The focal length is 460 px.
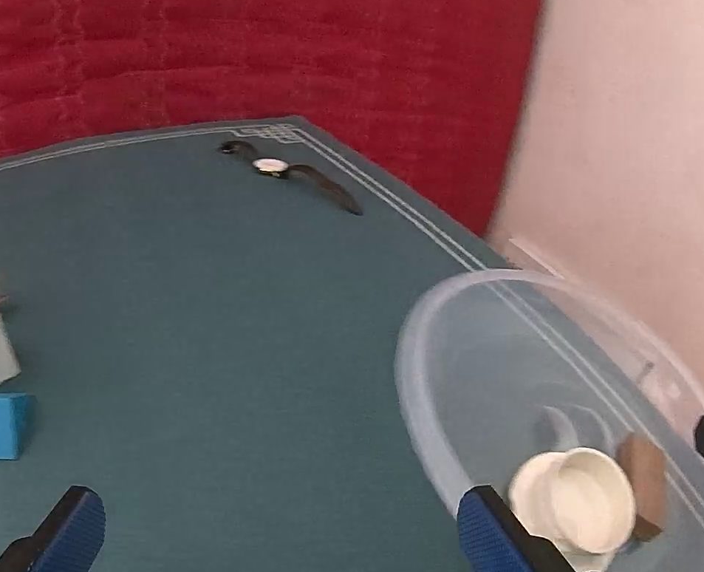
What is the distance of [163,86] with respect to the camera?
476 mm

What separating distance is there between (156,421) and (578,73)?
887 mm

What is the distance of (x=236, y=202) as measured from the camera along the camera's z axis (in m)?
0.361

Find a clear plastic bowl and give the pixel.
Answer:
(437,358)

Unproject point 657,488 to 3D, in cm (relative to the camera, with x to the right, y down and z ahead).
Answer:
(16.7, 9.5, 18.3)

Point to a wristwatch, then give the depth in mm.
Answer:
[285,169], 405 mm

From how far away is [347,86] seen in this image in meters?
0.608

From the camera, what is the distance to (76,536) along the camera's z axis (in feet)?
0.242

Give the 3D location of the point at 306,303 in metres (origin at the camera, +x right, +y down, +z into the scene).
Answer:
(-0.027, 0.010, 0.269)

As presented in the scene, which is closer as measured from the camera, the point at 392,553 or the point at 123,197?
the point at 392,553

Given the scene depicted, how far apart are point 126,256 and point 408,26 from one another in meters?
0.545

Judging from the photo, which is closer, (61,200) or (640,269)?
(61,200)

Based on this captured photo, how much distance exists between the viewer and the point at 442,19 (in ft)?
2.033

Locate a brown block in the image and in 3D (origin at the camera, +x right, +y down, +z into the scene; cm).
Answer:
[644, 481], at (15.6, 9.1, 18.4)

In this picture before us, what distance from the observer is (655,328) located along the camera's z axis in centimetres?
68.2

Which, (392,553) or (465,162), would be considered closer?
(392,553)

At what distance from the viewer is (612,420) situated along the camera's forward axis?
0.240 m

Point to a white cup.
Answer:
[581,499]

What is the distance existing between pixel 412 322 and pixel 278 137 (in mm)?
369

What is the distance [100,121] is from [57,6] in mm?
157

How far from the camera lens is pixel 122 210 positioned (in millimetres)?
323
